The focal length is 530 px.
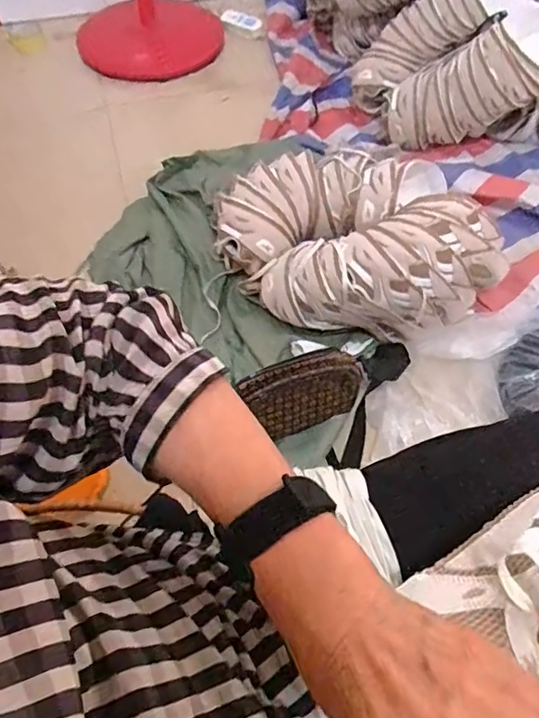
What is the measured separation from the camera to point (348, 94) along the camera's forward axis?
1.40m

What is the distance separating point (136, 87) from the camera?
5.201 feet

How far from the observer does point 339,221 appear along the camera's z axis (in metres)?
1.01

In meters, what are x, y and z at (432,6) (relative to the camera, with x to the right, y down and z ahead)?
(0.379, -0.820, 1.214)

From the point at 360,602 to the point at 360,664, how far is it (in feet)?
0.08

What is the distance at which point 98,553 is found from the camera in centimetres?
28.4

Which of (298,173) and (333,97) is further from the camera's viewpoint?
(333,97)

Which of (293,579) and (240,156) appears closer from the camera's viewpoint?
(293,579)

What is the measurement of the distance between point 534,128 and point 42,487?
1.35 meters

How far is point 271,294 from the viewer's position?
0.92m

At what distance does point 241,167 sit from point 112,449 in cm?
93.9

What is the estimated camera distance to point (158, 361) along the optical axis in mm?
293

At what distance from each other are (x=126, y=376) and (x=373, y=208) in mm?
777

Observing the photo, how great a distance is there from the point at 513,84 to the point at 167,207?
77.0 cm

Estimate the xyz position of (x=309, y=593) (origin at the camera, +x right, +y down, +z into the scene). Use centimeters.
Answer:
(1.9, 11.0, 24.7)

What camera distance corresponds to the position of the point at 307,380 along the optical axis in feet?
2.52

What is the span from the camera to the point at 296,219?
982 millimetres

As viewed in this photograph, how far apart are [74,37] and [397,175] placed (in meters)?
1.44

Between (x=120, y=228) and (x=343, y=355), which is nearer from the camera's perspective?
(x=343, y=355)

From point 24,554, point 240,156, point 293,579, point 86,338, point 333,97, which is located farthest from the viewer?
point 333,97

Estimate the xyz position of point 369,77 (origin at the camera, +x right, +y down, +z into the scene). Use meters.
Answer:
(0.240, -0.672, 1.256)

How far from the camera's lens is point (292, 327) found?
935 millimetres

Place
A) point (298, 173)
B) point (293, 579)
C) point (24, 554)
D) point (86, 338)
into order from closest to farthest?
point (24, 554) < point (293, 579) < point (86, 338) < point (298, 173)
